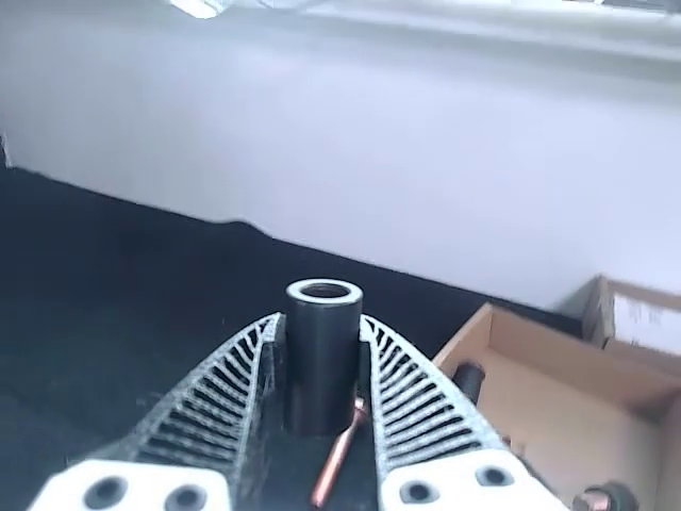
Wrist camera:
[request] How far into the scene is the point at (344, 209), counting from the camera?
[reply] 53.3 centimeters
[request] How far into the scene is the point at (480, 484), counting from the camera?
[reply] 7.6 centimeters
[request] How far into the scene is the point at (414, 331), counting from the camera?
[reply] 43.1 centimeters
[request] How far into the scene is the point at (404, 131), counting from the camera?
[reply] 47.3 centimeters
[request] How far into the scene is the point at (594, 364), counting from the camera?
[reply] 36.6 centimeters
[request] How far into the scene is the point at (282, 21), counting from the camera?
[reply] 47.5 centimeters
